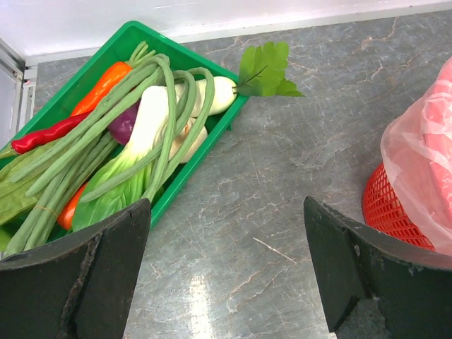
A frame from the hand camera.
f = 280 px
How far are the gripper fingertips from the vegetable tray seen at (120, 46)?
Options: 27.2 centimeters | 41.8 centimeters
41.8 centimeters
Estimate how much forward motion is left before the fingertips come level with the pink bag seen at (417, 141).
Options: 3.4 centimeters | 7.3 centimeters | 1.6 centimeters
7.3 centimeters
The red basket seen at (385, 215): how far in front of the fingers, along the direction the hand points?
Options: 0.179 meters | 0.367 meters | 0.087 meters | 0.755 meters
0.087 meters
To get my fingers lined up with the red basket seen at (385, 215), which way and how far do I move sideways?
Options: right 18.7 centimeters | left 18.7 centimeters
right 18.7 centimeters
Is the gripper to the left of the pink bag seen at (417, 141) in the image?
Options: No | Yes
Yes
